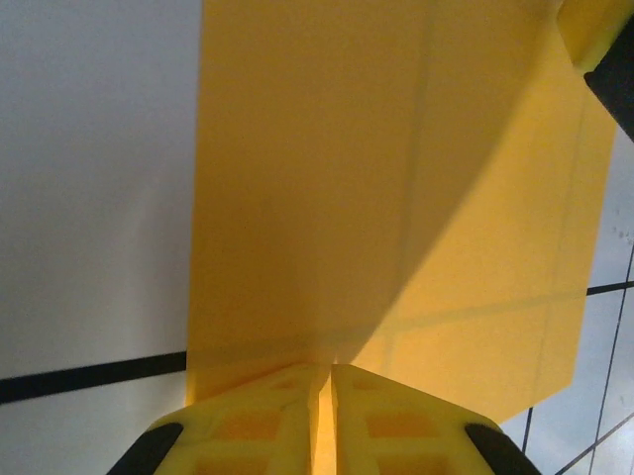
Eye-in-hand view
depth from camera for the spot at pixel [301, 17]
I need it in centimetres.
roughly 7.7 centimetres
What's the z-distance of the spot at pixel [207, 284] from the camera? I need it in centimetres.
roughly 7.4 centimetres
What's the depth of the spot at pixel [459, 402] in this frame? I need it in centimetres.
roughly 13.6 centimetres
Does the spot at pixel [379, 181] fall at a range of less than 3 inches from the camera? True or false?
false
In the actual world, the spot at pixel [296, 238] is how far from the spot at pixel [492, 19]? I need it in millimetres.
roughly 90 millimetres
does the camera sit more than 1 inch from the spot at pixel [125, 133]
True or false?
true
